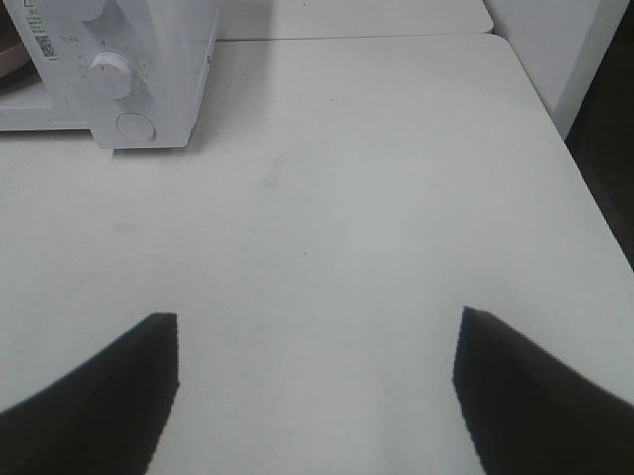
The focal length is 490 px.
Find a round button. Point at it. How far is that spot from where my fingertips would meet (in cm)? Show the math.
Where the fingertips would meet: pixel (317, 346), depth ≈ 12.0 cm
Round button: pixel (135, 126), depth ≈ 49.8 cm
Forward = object depth - fingertip depth = 49.8 - 12.0 = 37.8 cm
Right of the fingertips ≈ -18.2 cm
Down from the fingertips ≈ -12.3 cm
Straight-line distance = sqrt(forward^2 + right^2 + down^2) = sqrt(37.8^2 + (-18.2)^2 + (-12.3)^2) = 43.7 cm
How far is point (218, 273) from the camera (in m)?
0.429
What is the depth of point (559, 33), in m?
0.554
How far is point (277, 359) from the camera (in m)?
0.374
